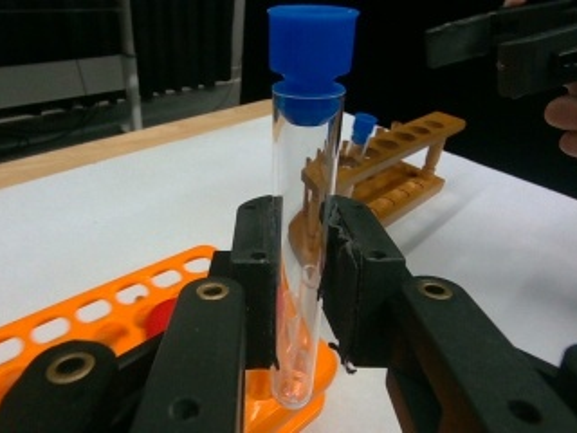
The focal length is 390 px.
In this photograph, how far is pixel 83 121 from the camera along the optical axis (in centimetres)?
198.9

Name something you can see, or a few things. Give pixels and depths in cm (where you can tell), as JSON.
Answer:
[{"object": "orange rack", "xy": [107, 302]}, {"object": "blue cap", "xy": [312, 55], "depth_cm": 6.1}]

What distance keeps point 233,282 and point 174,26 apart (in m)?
2.528

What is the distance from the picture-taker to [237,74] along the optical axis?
9.076 ft

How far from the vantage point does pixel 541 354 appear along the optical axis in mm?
288

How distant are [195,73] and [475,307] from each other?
8.802ft

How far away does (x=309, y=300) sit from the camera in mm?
90

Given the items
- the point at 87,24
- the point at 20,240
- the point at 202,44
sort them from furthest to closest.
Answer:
the point at 202,44 → the point at 87,24 → the point at 20,240

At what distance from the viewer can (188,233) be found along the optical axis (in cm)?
35.0

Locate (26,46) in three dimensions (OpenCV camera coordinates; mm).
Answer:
(-1165, -758, 1654)

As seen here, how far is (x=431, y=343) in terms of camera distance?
2.37 inches

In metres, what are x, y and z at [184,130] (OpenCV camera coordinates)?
(-0.158, -0.130, 0.584)

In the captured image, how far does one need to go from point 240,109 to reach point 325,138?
25.34 inches

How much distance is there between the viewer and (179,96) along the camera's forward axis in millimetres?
2473

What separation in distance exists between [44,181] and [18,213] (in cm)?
6.0

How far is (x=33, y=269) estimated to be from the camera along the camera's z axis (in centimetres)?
28.9

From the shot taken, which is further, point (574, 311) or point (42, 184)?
point (42, 184)

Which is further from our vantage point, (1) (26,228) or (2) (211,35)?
(2) (211,35)
